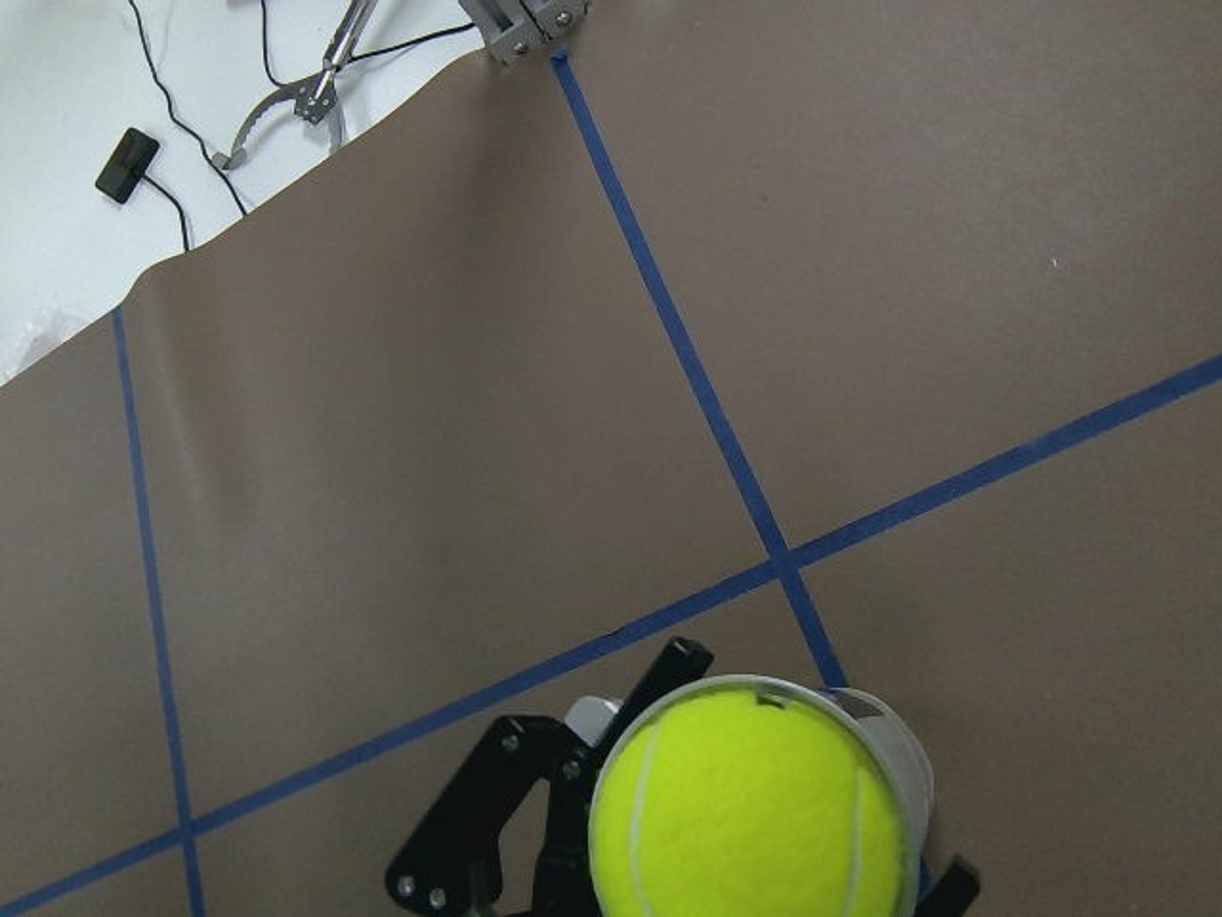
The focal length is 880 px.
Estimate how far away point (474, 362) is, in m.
0.533
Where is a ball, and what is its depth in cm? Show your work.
Location: (739, 807)
Endpoints: (594, 800), (894, 800)
Size in the image = 894 − 594 = 300 px
Actual size ≈ 6.1 cm
Depth = focal length × actual size / size in the image = 880 × 6.1 / 300 = 17.9 cm
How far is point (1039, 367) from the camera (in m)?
0.401
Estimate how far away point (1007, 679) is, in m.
0.376
